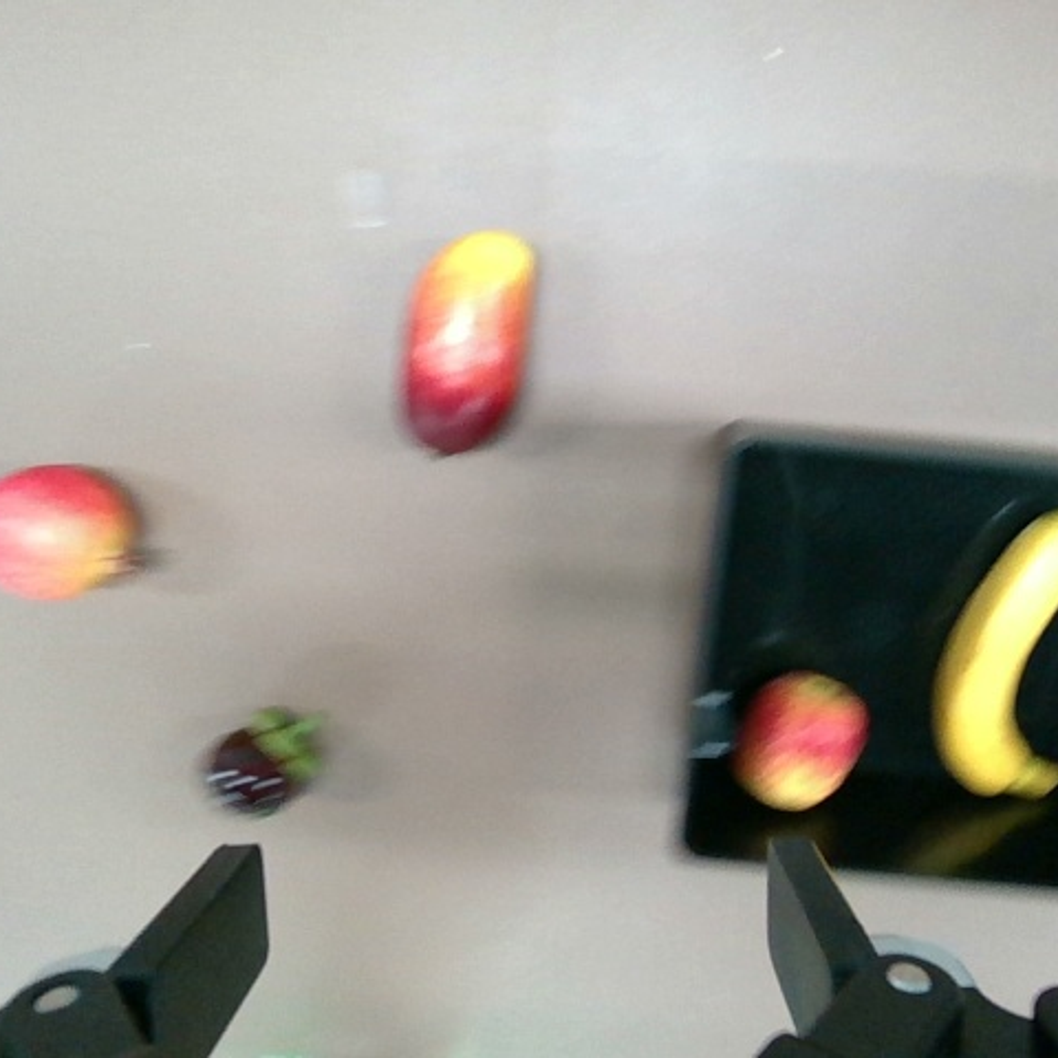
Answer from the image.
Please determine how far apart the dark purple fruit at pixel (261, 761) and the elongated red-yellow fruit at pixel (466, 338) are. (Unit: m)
Around 0.294 m.
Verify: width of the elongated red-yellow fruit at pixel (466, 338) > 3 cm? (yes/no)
Yes.
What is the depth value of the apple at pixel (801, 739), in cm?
Around 49.2 cm.
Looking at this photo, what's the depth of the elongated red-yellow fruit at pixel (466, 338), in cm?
Around 43.7 cm.
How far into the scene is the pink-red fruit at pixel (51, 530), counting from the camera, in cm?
Around 47.3 cm.
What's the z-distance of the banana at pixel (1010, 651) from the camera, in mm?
Around 501 mm.
